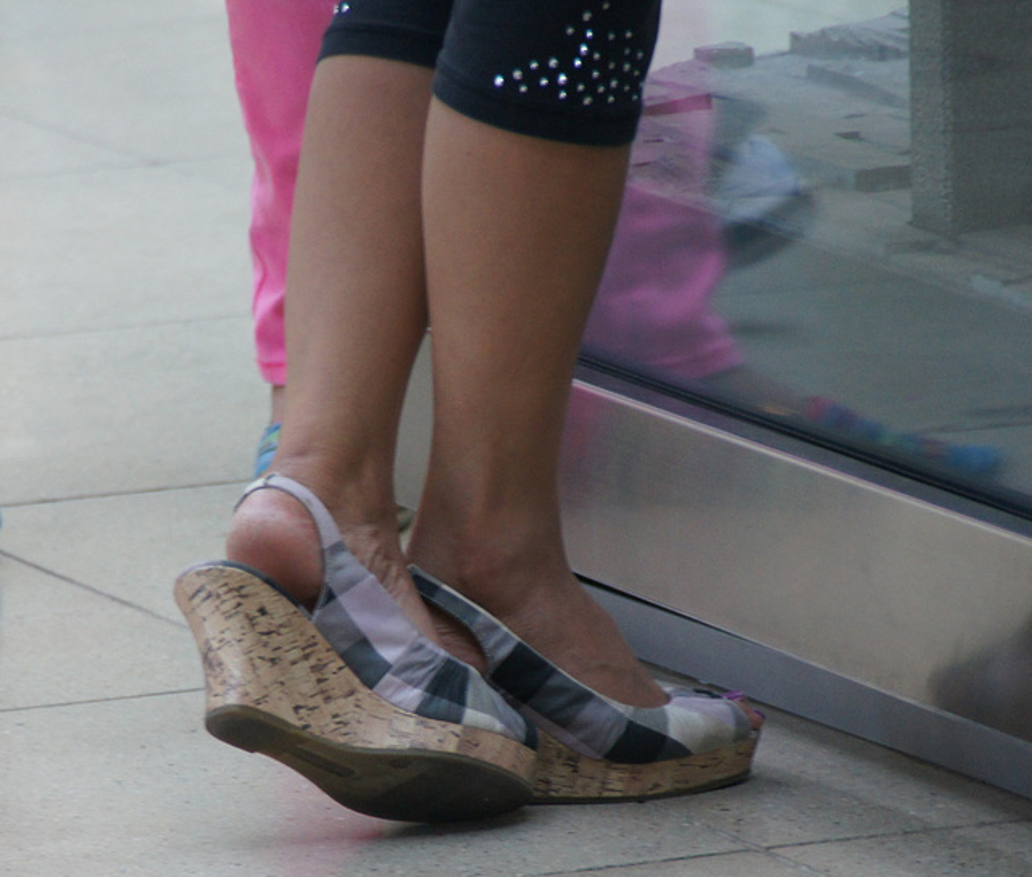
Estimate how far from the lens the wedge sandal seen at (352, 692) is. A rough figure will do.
Approx. 1.4 metres.
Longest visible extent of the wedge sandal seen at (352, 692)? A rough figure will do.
Approx. 0.2 metres.
